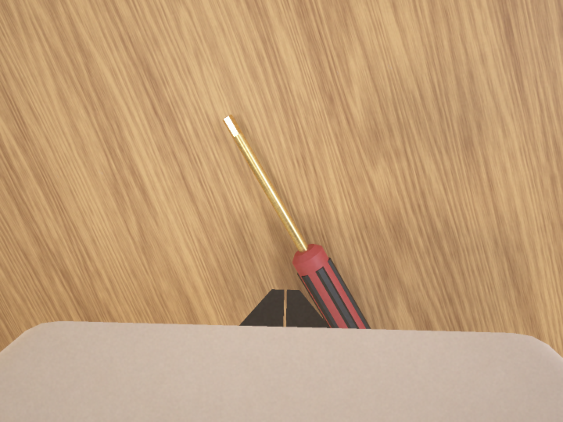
Tell me how far into the scene point (42, 57) sits, measured from the camera. I need it in mm. -> 204
How far off is the screwdriver near (308, 255) from whoever took this picture? I need it in mm. -> 201
Distance of point (500, 273) from the lens? I need it in mm. -> 212
Depth to point (554, 199), please. I need it in mm. -> 201
Point (166, 12) — depth? I need it in mm. -> 194
How much distance separates the camera from point (51, 87)? I need it in mm. -> 207
